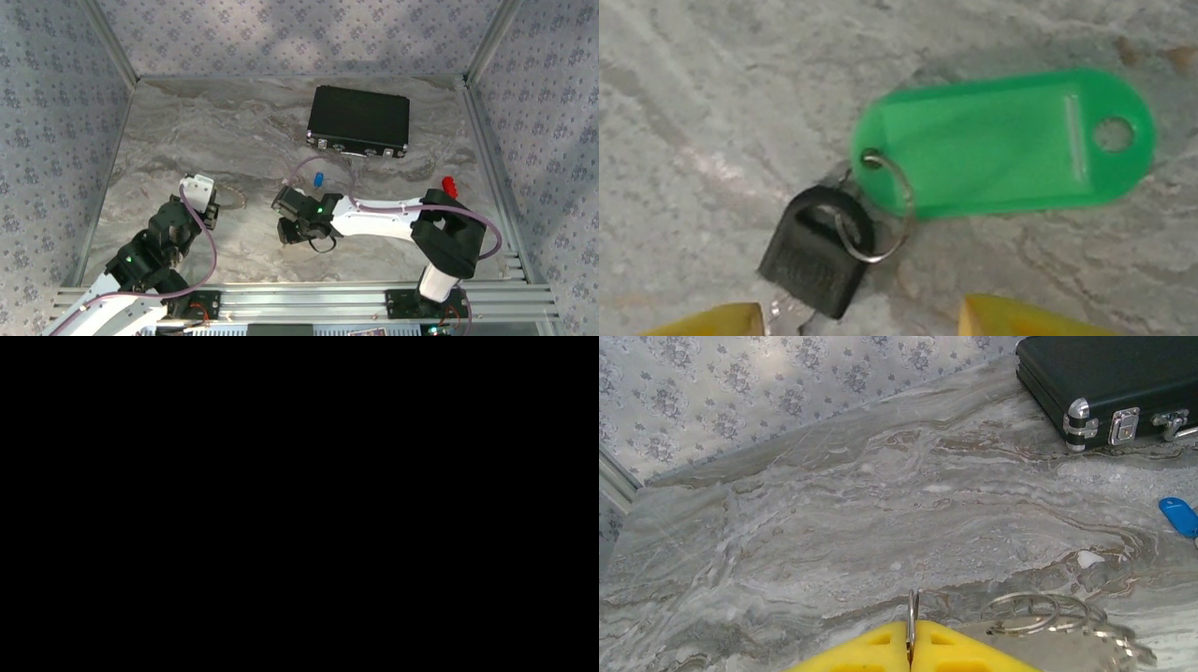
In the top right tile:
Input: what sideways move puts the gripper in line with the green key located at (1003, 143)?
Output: Looks like 2.3cm right.
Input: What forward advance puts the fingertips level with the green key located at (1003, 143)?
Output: 2.6cm forward.
